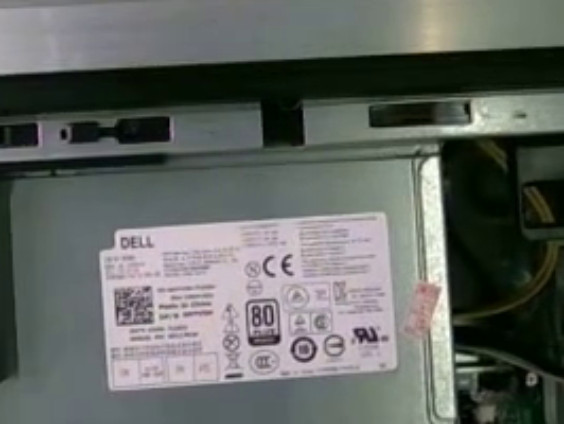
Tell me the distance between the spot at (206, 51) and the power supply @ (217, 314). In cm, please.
Approx. 19.1 centimeters.
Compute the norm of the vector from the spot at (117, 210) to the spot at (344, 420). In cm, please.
Approx. 8.3 centimeters.
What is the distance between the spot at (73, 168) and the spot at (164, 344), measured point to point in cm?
Approx. 5.3 centimeters.
